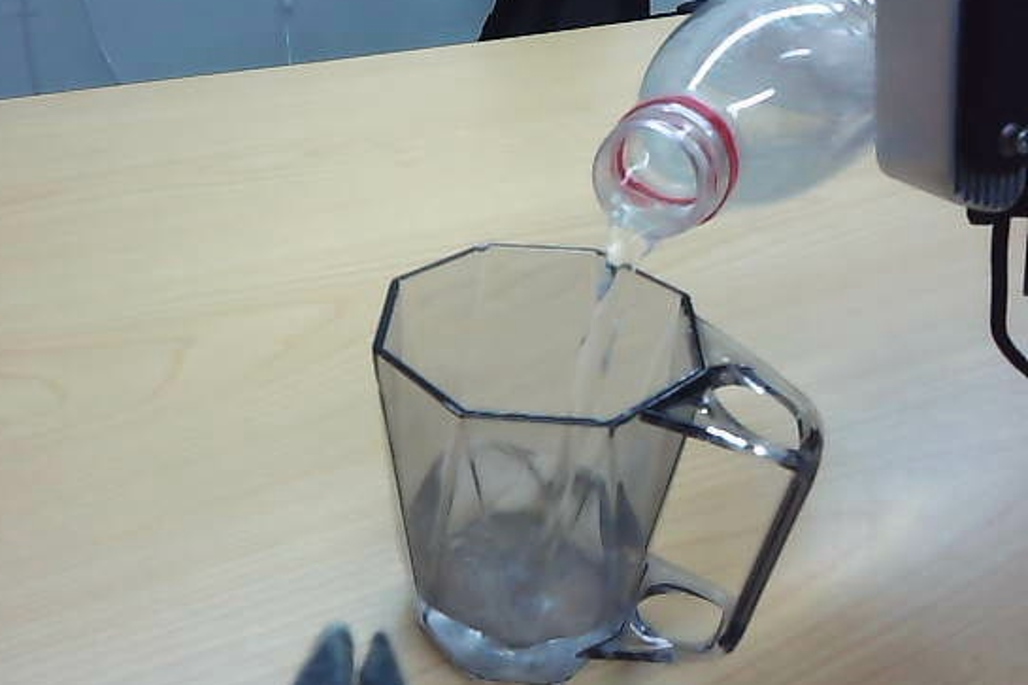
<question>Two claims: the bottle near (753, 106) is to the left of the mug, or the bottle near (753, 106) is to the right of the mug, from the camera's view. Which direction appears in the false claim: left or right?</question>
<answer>left</answer>
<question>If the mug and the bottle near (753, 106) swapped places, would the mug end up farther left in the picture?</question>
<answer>no</answer>
